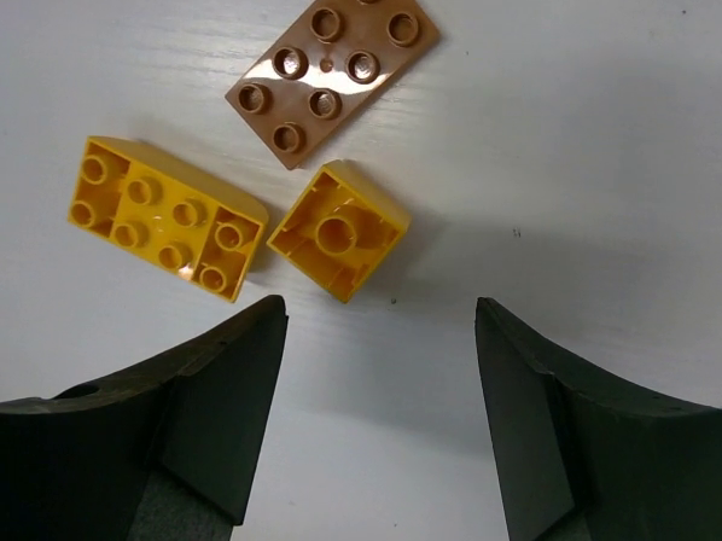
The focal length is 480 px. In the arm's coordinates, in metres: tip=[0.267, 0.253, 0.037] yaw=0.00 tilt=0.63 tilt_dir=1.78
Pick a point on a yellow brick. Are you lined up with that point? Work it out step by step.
Yellow brick: pixel (175, 215)
Spot straight below the gripper: (390, 286)
Gap right in the picture: about -0.065 m
Gap up in the picture: about 0.028 m
Picture right, in the arm's axes = (cos(yaw), sin(yaw)) = (cos(0.00), sin(0.00)) = (1.000, 0.000)
Picture up, in the arm's axes = (-sin(yaw), cos(yaw)) = (0.000, 1.000)
Move = gap right * picture right + gap up * picture up = -0.065 * (1.000, 0.000) + 0.028 * (0.000, 1.000) = (-0.065, 0.028) m
New position = tip + move = (0.267, 0.253) + (-0.065, 0.028) = (0.202, 0.281) m
Length of the move = sqrt((-0.065)^2 + 0.028^2) = 0.071 m
Lined up (within 0.02 m)? 0.071 >= 0.02, so no
